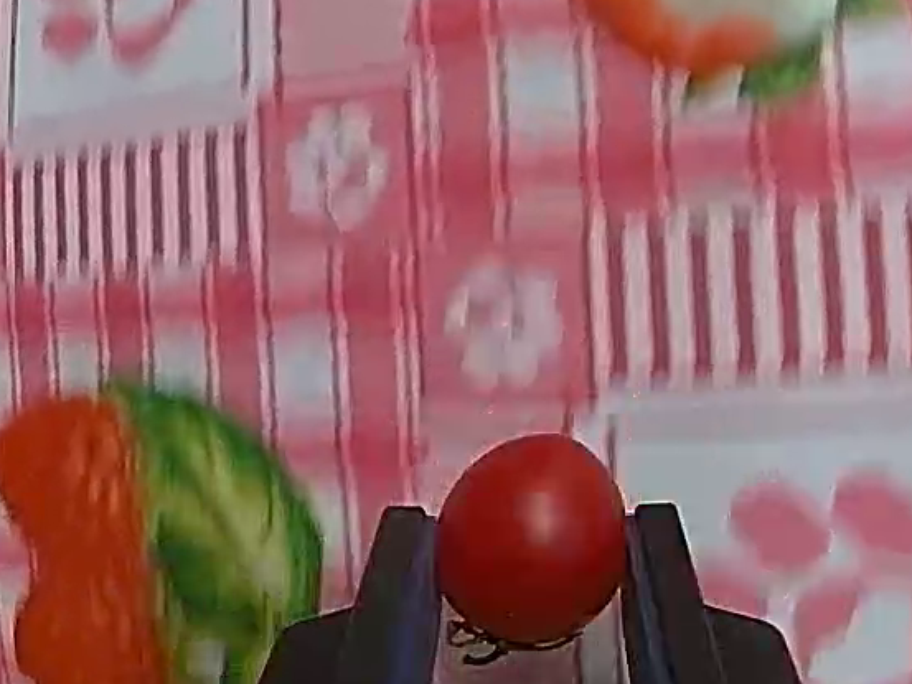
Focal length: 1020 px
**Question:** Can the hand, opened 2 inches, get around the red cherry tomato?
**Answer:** Yes

